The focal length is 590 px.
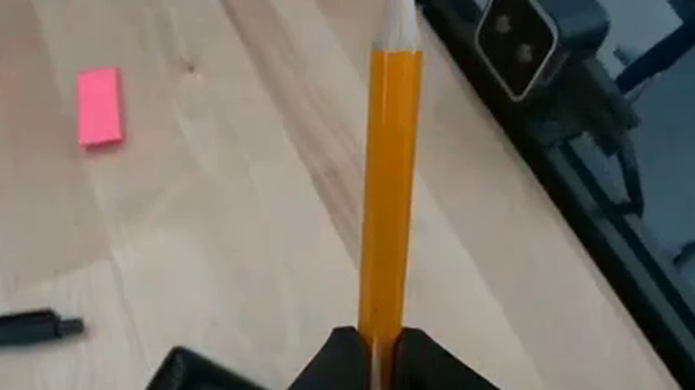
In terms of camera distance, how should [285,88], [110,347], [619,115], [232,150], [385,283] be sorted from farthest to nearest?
[285,88], [232,150], [619,115], [110,347], [385,283]

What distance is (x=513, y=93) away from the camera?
0.284 m

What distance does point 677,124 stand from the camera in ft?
2.311

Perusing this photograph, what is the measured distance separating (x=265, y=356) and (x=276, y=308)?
21 millimetres

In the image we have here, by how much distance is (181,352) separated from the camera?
18.9cm

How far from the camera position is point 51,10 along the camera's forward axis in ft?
1.047

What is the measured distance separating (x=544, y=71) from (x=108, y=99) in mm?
200

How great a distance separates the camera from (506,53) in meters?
0.280

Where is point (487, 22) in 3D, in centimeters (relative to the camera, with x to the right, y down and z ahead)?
(6.4, -7.9, 28.6)

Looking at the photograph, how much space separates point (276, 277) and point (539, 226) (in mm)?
119

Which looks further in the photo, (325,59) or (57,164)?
(325,59)

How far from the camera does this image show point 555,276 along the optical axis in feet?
0.841

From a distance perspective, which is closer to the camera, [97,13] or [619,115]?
[619,115]

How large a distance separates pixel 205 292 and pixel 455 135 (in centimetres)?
13.9

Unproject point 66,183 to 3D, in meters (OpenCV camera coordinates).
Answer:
(-0.130, -0.006, 0.265)

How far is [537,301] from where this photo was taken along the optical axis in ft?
0.819

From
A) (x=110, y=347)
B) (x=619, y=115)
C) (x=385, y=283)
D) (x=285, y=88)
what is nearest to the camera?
(x=385, y=283)

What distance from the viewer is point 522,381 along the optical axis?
232mm

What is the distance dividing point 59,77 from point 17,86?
21 mm

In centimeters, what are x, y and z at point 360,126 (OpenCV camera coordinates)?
(0.6, -3.2, 29.1)

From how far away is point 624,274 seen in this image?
0.257 meters

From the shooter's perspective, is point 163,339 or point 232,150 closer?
point 163,339

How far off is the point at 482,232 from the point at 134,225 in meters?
0.154
